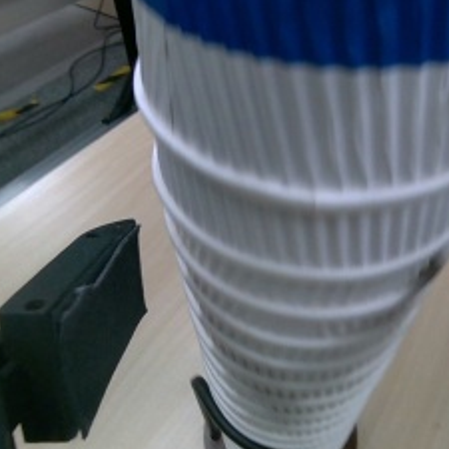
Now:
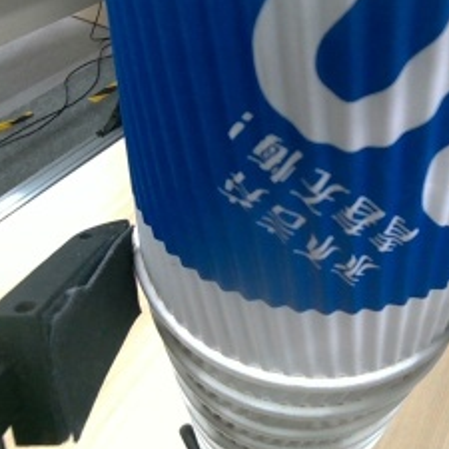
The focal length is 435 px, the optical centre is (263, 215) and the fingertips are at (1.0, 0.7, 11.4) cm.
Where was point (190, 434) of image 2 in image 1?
[200, 385]
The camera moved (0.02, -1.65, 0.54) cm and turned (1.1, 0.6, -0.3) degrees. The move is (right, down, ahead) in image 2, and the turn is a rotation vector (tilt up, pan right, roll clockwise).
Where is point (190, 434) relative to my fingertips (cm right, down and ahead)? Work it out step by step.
Same point in image 1: (200, 385)
Lens distortion: small
With the camera's turn undone = (200, 385) rotated by (-1.1, -0.6, 0.3) degrees = (194, 395)
Parallax in y = 395 - 434 = -39 px
Pixels from centre = 395 - 215 = 180 px
Depth = (focal length · move down - pixels from centre · move ahead) / parallax = (435 · (-1.65) - 180 · 0.54) / (-39) = (-717.75 - 97.2) / (-39) = -814.95 / (-39) = 20.9 cm
Right of the camera = (x - centre x) · depth / focal length = (190 - 263) · 20.9 / 435 = -3.5 cm
Down from the camera = (y - centre y) · depth / focal length = (434 - 215) · 20.9 / 435 = 10.5 cm
From the fingertips = (right, down, depth) - fingertips = (-3.5, 10.5, 20.9) - (1.0, 0.7, 11.4) = (-4.5, 9.8, 9.5) cm
Between the fingers? no
